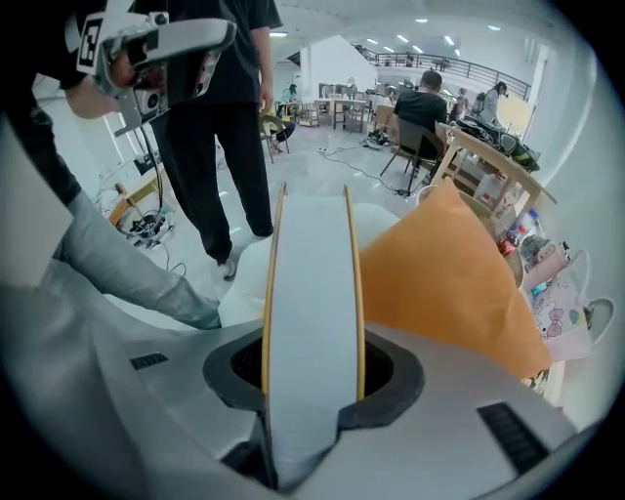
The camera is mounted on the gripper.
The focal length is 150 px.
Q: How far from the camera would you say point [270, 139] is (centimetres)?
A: 176.3 centimetres
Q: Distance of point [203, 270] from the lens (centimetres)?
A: 82.2 centimetres
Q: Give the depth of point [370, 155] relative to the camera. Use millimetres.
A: 1944 millimetres
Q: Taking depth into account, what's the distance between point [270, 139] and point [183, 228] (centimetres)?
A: 160.2 centimetres
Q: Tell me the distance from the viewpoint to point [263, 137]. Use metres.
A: 1.649 metres
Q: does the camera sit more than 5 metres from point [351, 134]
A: no
